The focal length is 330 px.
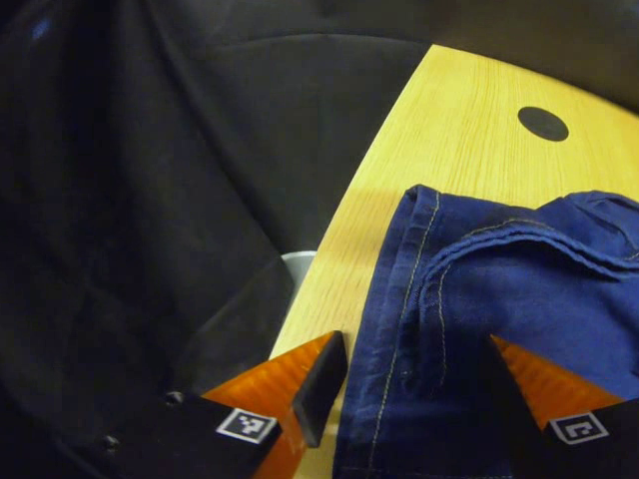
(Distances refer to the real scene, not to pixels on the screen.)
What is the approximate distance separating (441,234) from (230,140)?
17.81 inches

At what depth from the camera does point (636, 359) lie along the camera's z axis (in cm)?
10.6

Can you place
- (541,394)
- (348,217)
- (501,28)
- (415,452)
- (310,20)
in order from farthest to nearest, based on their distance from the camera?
(310,20)
(501,28)
(348,217)
(415,452)
(541,394)

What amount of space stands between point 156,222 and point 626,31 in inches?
27.58

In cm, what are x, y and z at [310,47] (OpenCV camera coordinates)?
(-3.2, -28.3, 35.4)

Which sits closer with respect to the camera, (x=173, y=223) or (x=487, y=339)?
(x=487, y=339)

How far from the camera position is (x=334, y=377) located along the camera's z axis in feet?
0.43

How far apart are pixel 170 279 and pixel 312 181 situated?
34.4 cm

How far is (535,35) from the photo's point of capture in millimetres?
223

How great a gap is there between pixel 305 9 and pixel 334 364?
1.366 feet

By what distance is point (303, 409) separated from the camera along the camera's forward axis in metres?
0.10

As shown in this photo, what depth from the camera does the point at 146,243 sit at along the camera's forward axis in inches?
18.86

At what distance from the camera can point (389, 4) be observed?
27.2 centimetres

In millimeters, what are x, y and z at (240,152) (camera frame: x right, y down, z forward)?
(-147, -168, 536)

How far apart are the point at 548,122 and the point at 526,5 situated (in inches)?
6.20

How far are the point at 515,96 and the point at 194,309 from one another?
674 millimetres

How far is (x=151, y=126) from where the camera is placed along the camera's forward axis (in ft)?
1.30

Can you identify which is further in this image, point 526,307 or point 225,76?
point 225,76

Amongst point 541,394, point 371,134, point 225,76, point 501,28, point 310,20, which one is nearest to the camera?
point 541,394

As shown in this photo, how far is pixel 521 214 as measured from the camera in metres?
0.15

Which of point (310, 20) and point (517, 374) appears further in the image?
point (310, 20)

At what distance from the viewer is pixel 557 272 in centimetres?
13.0

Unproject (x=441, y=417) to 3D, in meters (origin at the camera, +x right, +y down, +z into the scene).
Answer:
(0.050, 0.099, 0.123)
